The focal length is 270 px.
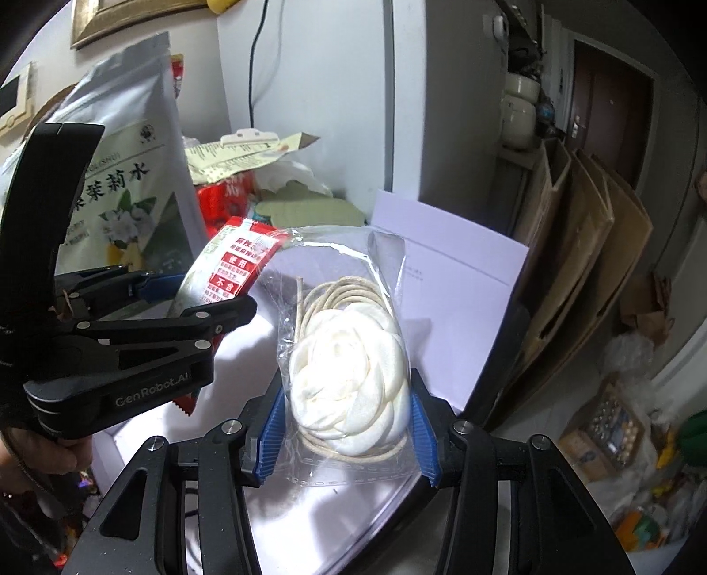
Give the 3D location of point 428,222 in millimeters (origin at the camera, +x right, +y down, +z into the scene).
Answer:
(105, -104, 334)

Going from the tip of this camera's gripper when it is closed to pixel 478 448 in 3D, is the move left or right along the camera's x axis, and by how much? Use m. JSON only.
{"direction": "right", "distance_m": 0.036}

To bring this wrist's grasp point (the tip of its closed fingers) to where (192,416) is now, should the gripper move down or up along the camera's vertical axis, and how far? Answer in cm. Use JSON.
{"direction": "down", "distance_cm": 6.4}

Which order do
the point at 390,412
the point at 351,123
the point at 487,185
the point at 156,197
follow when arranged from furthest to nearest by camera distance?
1. the point at 487,185
2. the point at 351,123
3. the point at 156,197
4. the point at 390,412

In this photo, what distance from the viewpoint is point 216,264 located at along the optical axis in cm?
16.5

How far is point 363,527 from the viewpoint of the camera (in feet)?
0.455

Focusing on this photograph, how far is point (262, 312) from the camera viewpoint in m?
0.266

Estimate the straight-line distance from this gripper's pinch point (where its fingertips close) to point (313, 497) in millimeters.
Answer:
110

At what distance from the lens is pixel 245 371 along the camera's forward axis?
22.9cm

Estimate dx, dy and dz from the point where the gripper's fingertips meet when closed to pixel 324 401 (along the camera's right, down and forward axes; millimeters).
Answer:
(-10, -1, -35)

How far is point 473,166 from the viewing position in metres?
0.452

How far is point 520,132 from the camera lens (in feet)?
2.206

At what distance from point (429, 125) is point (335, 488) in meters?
0.379

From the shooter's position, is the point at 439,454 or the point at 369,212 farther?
the point at 369,212

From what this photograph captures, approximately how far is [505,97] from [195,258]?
1005 millimetres

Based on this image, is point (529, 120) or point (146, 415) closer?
point (146, 415)

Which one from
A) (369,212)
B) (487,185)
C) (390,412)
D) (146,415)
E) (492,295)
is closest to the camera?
(390,412)

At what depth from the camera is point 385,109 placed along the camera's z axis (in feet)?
0.921

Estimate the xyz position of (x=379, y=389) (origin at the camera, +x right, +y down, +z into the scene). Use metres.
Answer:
(0.011, 0.031, 0.093)

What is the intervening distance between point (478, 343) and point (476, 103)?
1.393 ft

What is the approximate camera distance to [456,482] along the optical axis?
60 millimetres

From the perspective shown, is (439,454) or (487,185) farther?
(487,185)

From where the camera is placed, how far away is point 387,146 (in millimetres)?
317

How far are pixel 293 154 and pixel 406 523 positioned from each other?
1.778 ft

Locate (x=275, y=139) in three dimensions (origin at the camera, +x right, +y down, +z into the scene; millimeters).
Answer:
(-118, -267, 380)

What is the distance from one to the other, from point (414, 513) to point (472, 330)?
153 millimetres

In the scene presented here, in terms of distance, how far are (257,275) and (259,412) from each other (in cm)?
10.1
